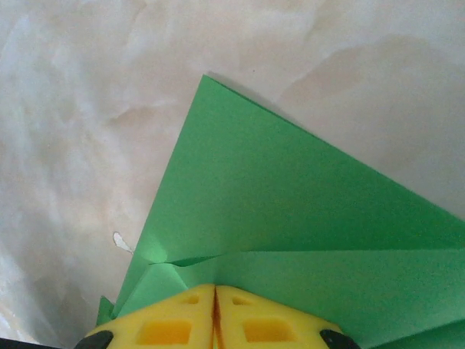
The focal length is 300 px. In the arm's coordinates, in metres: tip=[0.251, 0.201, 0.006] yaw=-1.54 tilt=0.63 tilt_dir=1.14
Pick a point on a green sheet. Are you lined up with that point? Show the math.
Green sheet: pixel (262, 209)
Going straight down, the gripper lands at: (221, 299)
Offset right in the image ≈ 0.014 m
Offset up in the image ≈ 0.032 m
Image right, in the arm's axes = (cos(yaw), sin(yaw)) = (cos(-1.54), sin(-1.54)) = (0.031, -1.000)
Image up, in the arm's axes = (-sin(yaw), cos(yaw)) = (1.000, 0.031)
Move = offset right × image right + offset up × image up = 0.014 × (0.031, -1.000) + 0.032 × (1.000, 0.031) = (0.032, -0.013) m
Target = tip + move = (0.251, 0.201) + (0.032, -0.013) = (0.283, 0.188) m
Distance to move = √(0.032² + (-0.013)²) = 0.035 m
Lined up (within 0.02 m)? 0.035 ≥ 0.02, so no
